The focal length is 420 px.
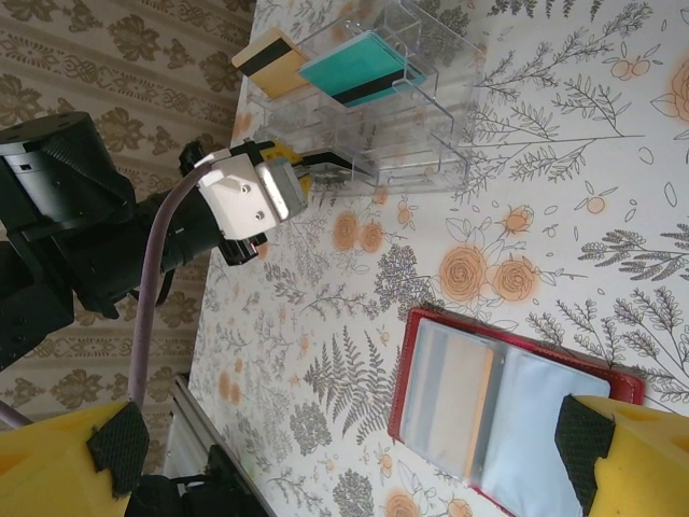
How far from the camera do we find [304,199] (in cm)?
30.0

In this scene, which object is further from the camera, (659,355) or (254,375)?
(254,375)

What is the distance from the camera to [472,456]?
0.267 meters

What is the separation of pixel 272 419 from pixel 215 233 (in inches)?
10.38

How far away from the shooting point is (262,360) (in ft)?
1.719

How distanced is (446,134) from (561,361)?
186mm

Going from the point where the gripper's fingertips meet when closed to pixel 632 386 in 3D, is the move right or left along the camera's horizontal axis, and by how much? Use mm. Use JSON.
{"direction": "right", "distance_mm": 141}

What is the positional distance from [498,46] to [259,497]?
0.519 m

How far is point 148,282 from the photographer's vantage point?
21.3 centimetres

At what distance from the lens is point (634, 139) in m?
0.224

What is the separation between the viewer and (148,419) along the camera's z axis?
2.478 ft

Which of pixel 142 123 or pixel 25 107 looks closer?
pixel 25 107

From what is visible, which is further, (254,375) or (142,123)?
(142,123)

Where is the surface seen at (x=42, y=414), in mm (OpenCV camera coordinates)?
(-481, 246, 655)

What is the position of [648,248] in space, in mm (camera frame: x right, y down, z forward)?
(155, -5, 214)

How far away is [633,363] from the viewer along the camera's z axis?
0.213 meters

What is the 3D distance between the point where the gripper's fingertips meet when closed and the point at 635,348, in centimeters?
19.0

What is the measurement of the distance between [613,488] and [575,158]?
0.217 meters

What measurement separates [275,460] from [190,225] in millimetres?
304

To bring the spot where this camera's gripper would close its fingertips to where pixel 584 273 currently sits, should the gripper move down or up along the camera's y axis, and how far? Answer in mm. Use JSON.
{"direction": "up", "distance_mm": 27}

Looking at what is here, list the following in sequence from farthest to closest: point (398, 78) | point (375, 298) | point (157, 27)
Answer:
1. point (157, 27)
2. point (375, 298)
3. point (398, 78)

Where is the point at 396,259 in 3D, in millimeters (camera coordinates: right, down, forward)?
(42, 1, 358)

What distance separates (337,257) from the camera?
0.424 m

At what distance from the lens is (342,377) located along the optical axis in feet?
1.297

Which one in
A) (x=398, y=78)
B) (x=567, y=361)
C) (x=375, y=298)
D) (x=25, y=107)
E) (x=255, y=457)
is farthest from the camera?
(x=25, y=107)

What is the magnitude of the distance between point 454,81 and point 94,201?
273mm

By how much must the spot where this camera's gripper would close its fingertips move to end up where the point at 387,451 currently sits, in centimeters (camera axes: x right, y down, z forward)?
(3.1, 12.2, 24.8)
